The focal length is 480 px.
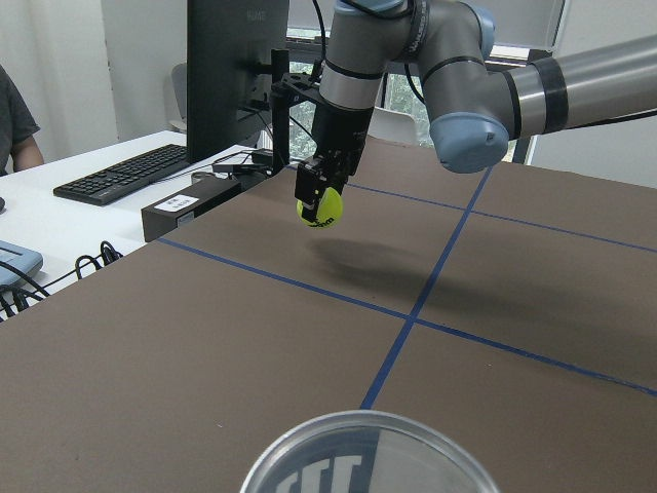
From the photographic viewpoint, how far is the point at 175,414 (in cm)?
42.5

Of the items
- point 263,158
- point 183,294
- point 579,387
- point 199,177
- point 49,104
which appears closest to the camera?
point 579,387

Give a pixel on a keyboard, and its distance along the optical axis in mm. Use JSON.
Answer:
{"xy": [124, 175], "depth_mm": 1170}

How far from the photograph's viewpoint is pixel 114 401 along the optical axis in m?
0.43

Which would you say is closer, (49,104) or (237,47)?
(237,47)

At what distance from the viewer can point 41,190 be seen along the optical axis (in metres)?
1.09

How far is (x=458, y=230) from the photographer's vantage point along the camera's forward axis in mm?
822

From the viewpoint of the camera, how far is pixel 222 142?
1.02m

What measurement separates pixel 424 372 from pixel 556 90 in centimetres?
32.4

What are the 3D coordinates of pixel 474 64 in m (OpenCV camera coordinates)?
(0.160, -0.202, 0.521)

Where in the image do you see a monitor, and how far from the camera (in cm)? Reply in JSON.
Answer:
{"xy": [237, 62], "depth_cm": 99.2}

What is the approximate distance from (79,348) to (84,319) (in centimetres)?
5.2

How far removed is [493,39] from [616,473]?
0.47 m

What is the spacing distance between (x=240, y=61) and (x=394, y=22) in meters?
0.57

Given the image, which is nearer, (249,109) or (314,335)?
(314,335)

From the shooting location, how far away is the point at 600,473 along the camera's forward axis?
401 millimetres

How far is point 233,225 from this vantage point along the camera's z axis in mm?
775

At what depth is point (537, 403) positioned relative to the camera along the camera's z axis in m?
0.47

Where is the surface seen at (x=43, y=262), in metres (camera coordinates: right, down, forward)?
(-0.489, 0.024, 0.816)
